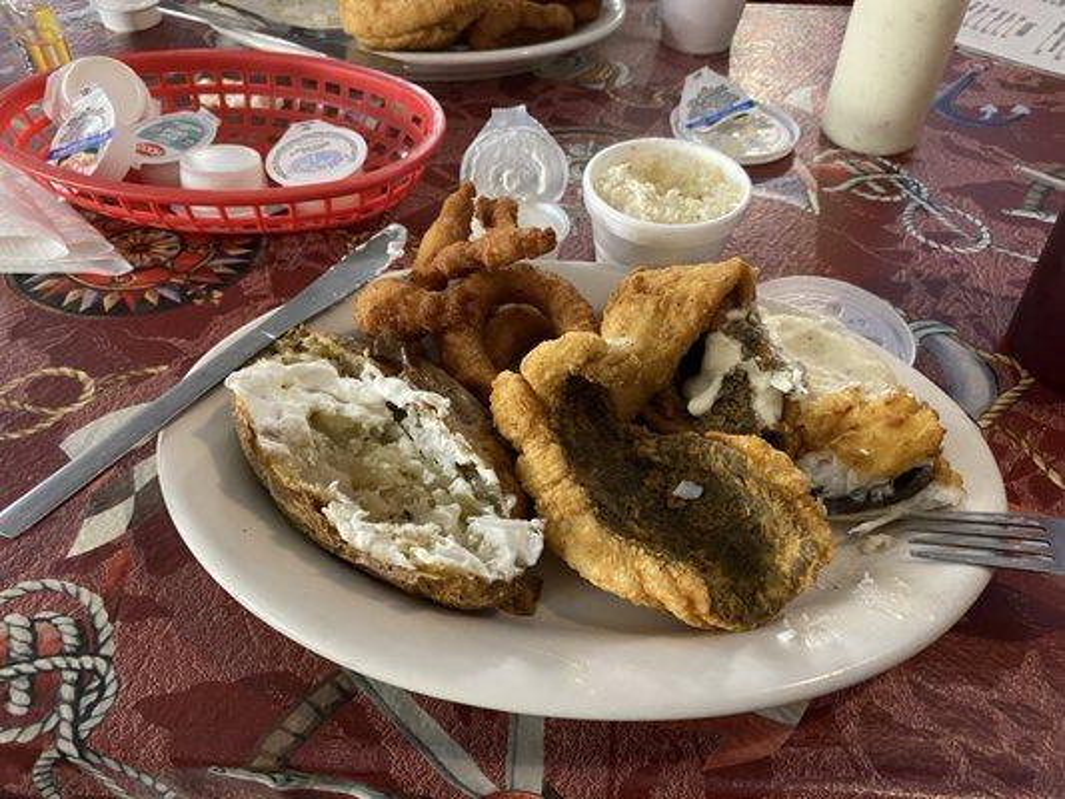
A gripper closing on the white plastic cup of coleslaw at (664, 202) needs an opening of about 7 cm.
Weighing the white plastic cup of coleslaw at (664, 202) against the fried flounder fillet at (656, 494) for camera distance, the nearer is the fried flounder fillet.
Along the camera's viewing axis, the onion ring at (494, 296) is 56 cm out.
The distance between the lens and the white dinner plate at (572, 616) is 47 cm.
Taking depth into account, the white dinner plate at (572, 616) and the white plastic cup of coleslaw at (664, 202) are 21 cm apart.
